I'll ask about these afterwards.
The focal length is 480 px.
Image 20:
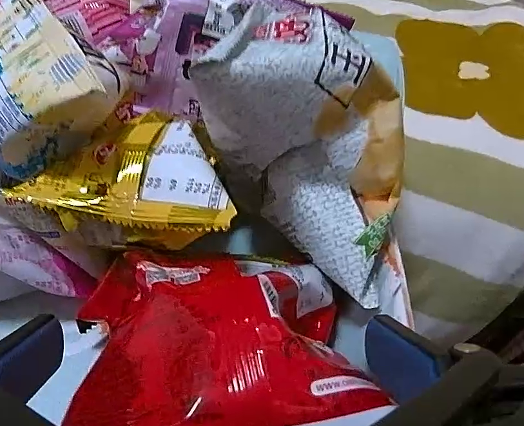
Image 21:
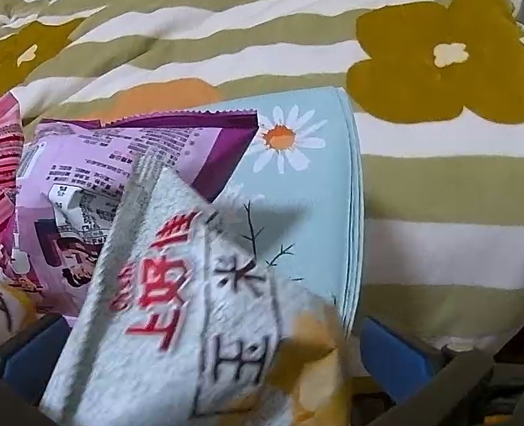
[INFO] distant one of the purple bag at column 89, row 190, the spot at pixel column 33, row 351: the purple bag at column 89, row 190
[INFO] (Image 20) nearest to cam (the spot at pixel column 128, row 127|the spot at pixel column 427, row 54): the spot at pixel column 128, row 127
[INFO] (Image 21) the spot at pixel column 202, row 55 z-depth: 63.8cm
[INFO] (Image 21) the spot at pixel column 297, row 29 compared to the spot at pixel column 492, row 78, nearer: the spot at pixel column 492, row 78
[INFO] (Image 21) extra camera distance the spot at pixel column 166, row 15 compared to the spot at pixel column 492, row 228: 23.5cm
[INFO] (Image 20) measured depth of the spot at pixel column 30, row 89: 14.5cm
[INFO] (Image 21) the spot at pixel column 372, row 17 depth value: 60.7cm
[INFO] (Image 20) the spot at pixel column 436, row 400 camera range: 7.3cm
